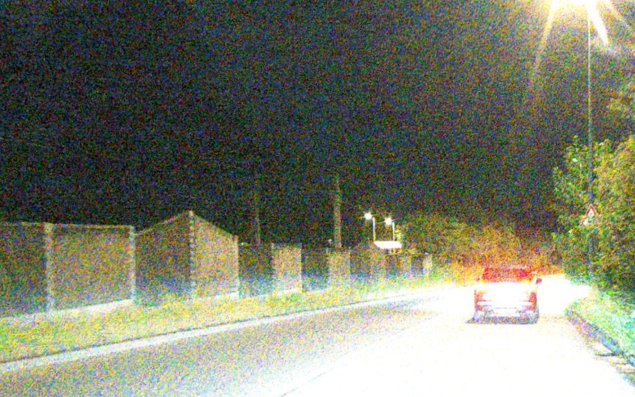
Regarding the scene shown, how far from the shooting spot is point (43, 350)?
1844 centimetres

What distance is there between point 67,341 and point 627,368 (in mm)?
9276

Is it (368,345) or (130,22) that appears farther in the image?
(130,22)

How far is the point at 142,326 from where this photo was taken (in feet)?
76.5

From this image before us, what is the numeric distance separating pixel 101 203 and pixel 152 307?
4271 cm

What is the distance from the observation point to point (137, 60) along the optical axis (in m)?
80.1

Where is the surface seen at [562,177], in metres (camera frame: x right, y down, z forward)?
(10.25, -0.88, 46.31)

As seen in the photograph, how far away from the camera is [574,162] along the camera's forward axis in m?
46.2

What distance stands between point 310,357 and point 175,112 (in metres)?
62.2

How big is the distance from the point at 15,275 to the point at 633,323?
11.0 meters

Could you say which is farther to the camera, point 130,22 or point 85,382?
point 130,22

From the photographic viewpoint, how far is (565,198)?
151 feet

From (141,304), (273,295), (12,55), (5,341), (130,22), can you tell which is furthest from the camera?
(12,55)

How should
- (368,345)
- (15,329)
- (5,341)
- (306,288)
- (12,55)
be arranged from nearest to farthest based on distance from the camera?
(5,341) → (15,329) → (368,345) → (306,288) → (12,55)

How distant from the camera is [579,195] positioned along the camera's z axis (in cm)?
4532

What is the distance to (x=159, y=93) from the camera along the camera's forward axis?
81710 mm

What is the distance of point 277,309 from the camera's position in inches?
1289

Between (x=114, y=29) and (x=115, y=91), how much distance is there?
4271mm

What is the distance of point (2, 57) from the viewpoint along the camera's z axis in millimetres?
83407

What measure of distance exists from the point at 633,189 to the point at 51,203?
148ft

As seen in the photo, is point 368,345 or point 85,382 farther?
point 368,345

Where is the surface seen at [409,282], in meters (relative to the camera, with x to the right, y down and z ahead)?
(4.71, 4.08, 57.04)

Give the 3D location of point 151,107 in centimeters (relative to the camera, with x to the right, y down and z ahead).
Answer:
(-1118, -588, 7940)
